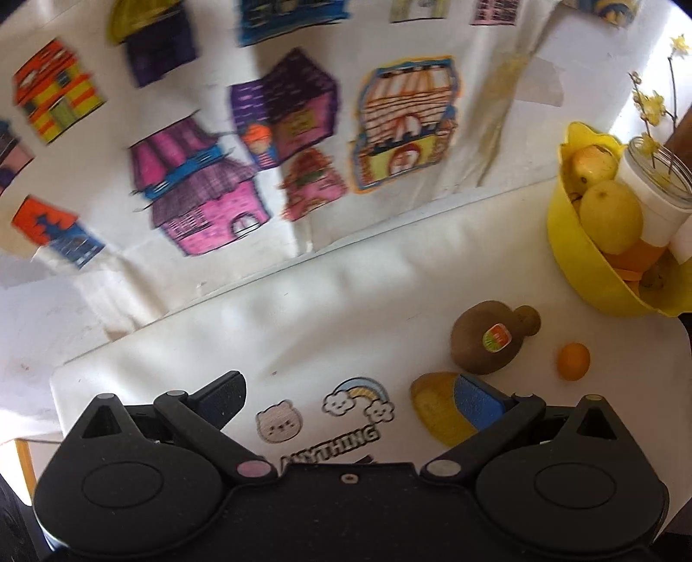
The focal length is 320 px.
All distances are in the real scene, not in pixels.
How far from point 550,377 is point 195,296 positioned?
32.2cm

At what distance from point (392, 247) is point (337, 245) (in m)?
0.052

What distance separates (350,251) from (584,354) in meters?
0.240

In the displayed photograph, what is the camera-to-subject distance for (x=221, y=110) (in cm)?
12.9

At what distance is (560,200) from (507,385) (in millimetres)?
174

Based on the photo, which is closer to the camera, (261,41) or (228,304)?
(261,41)

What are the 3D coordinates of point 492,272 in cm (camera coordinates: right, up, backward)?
(13.8, 2.4, -28.9)

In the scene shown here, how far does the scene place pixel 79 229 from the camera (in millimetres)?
147

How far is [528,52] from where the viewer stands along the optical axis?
0.487ft

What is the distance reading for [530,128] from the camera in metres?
0.232

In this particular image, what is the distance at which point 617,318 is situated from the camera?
0.859 feet

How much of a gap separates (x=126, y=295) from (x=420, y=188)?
0.254 meters

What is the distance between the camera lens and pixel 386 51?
5.18 inches

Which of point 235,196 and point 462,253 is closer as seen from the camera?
point 235,196

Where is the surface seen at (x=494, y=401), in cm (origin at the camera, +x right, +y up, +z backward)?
(4.7, -3.4, -9.4)

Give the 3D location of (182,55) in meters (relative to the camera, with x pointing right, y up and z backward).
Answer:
(-0.070, 0.101, -0.093)

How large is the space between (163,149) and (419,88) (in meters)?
0.149

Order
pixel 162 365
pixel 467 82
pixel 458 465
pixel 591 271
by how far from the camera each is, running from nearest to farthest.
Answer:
pixel 458 465, pixel 467 82, pixel 591 271, pixel 162 365

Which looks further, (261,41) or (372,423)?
(372,423)

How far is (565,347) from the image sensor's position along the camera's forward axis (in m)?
0.244

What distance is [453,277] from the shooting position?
290 millimetres

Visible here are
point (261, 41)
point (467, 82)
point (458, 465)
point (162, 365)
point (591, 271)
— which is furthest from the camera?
point (162, 365)

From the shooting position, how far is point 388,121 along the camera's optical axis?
0.179 m
